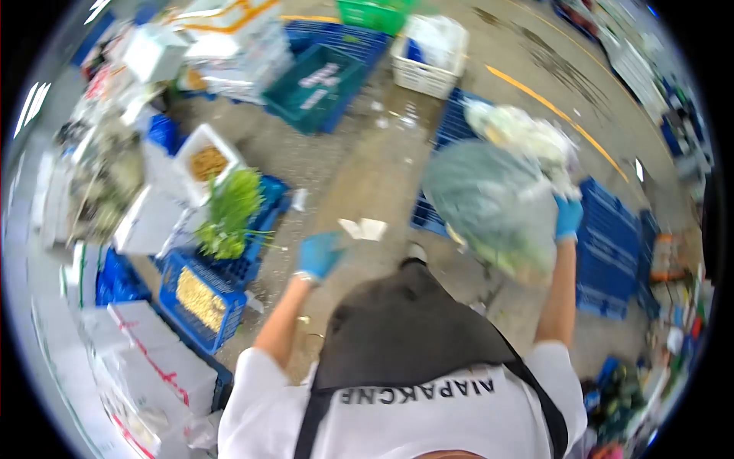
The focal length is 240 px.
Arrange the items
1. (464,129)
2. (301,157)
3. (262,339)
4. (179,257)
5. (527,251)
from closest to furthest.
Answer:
(262,339) → (527,251) → (179,257) → (464,129) → (301,157)

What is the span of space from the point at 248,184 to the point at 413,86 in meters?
1.323

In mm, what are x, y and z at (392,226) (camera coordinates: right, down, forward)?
(197, -8, 1537)

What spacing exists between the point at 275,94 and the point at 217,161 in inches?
23.88

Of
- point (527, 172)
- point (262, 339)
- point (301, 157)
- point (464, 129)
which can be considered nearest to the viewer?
point (262, 339)

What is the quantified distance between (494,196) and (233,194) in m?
1.306

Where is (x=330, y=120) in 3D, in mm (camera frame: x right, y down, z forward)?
(-212, -706, 1444)

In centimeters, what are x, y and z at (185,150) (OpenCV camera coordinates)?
(-119.4, -51.9, 119.5)

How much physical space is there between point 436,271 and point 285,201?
1.103 metres

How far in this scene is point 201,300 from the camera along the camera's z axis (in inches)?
50.23

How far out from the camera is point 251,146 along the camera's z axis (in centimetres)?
163.8

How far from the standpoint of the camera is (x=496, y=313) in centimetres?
132.9

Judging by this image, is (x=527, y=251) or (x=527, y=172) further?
(x=527, y=251)

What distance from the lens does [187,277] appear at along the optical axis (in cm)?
124.5

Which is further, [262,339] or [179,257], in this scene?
[179,257]

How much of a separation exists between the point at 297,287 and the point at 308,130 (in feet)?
4.380

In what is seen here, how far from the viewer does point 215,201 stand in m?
1.199

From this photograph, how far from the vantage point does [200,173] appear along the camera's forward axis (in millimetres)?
1419

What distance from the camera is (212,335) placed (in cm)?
117.4

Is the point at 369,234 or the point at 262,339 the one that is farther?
the point at 369,234

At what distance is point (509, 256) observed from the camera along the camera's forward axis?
621mm

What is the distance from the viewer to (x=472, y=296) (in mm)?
1426

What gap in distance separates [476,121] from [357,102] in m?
0.850
